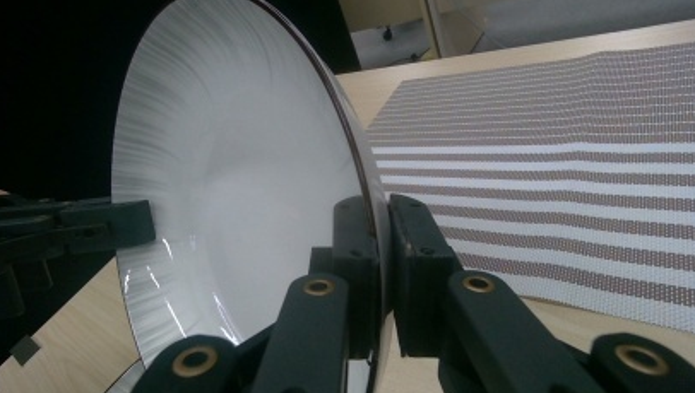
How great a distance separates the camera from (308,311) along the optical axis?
0.200ft

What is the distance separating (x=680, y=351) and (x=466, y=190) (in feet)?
0.550

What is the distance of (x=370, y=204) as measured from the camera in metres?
0.088

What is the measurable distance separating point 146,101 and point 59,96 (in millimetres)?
942

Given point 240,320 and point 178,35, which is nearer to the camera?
point 178,35

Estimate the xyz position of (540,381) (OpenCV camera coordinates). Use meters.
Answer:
(0.024, 0.023, 0.046)

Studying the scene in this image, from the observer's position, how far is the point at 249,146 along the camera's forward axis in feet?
0.561

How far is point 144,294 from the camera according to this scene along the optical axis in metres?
0.199

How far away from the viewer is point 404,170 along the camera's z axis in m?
0.369

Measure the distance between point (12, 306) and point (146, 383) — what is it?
0.649 ft

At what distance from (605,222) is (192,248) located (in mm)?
259

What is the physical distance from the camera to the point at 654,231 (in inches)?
9.05

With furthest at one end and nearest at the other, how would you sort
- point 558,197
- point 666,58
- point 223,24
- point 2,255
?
point 666,58, point 558,197, point 2,255, point 223,24

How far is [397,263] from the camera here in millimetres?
82

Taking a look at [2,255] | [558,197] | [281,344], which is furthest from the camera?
[558,197]

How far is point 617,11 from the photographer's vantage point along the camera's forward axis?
1770 mm

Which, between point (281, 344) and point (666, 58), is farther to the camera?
point (666, 58)

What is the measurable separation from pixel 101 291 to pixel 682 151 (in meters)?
0.552

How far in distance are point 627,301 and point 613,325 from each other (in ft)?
0.056

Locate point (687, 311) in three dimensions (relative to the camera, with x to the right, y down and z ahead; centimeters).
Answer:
(17.5, 6.0, 19.3)

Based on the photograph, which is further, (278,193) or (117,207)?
(117,207)

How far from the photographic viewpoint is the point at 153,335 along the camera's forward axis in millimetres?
192

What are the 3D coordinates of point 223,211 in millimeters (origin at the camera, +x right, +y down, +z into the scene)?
(-64, 8, 190)
